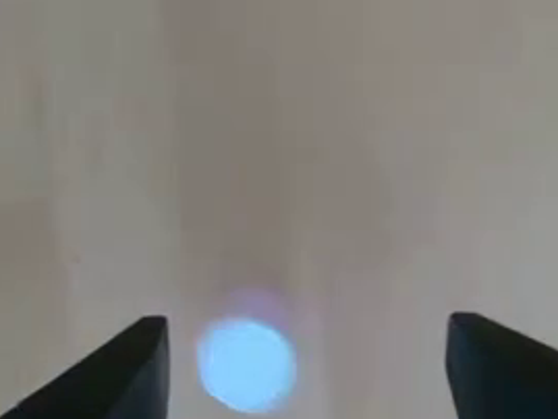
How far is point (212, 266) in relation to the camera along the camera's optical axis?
0.250 metres

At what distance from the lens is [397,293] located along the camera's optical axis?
251 millimetres

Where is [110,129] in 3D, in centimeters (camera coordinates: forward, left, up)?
(24.4, 6.2, 2.9)

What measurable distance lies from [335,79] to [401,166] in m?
0.039

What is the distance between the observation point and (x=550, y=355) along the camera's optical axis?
0.296 ft

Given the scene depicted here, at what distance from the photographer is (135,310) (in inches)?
9.95

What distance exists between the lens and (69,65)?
9.51 inches

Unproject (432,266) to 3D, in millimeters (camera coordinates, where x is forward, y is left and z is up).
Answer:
(250, -56, -21)

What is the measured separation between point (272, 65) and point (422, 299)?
0.102m

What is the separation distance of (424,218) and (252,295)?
0.228 feet

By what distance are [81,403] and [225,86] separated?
0.597 feet

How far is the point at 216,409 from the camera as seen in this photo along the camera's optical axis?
0.845ft

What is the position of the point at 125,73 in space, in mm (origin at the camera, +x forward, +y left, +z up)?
(242, 56, 49)

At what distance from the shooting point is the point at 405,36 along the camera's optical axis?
24.0 centimetres

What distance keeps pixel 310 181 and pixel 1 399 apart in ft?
0.487

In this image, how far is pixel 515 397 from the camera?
8.4 centimetres

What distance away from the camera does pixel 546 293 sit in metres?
0.251

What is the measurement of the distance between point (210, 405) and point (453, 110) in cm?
14.2
